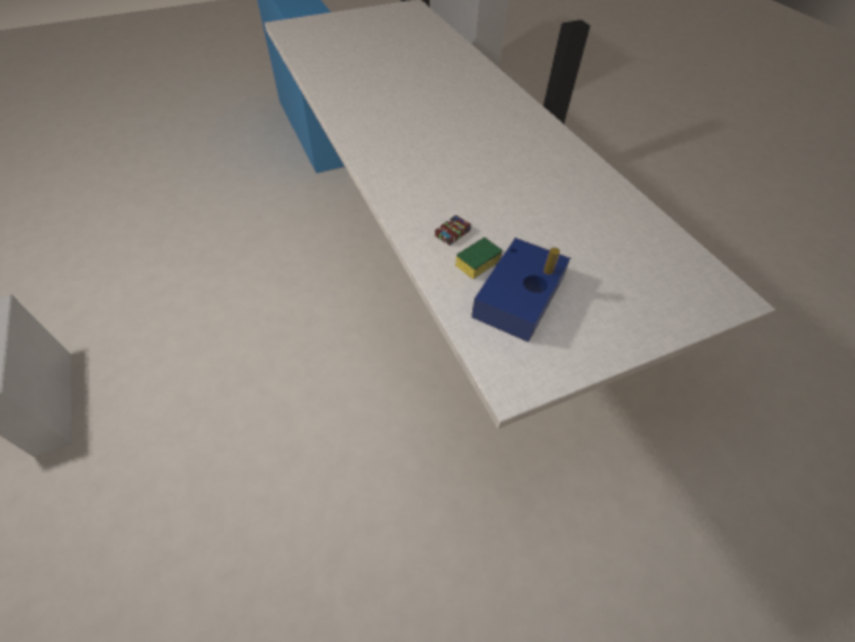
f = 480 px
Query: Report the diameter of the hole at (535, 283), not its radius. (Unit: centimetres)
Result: 5 centimetres.
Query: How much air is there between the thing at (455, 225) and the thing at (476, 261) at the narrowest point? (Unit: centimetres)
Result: 6 centimetres.
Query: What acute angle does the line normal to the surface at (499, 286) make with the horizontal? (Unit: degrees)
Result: 90 deg.
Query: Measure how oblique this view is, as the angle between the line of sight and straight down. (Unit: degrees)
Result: 39 deg.
